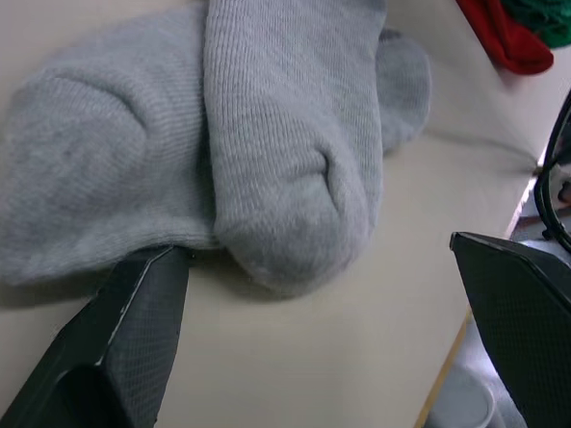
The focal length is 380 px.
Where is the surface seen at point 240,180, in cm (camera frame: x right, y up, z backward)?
(-1.1, 0.8, -8.9)

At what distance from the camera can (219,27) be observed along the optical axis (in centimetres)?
10.2

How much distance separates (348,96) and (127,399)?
0.392 ft

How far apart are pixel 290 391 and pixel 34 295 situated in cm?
6.7

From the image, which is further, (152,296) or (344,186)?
(344,186)

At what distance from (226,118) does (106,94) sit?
0.03 m

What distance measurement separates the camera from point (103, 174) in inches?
2.89

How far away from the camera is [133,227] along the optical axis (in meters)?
0.08

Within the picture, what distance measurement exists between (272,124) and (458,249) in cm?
5.7

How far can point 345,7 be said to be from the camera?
0.16m

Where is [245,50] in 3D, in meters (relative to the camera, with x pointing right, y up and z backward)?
(-0.011, 0.045, -0.103)

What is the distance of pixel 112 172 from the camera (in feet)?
0.24

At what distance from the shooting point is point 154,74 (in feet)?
0.28

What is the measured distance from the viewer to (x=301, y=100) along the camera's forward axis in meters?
0.11

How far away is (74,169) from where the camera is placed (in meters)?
0.07

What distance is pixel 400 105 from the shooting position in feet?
0.55

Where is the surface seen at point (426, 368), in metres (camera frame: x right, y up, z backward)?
(0.050, -0.056, -0.135)

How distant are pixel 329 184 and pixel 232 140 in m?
0.03

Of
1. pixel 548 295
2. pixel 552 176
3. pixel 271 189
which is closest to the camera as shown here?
pixel 548 295

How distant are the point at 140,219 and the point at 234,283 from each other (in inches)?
1.17

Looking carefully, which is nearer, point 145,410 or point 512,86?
point 145,410

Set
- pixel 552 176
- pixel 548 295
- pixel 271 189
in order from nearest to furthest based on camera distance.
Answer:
pixel 548 295 < pixel 271 189 < pixel 552 176
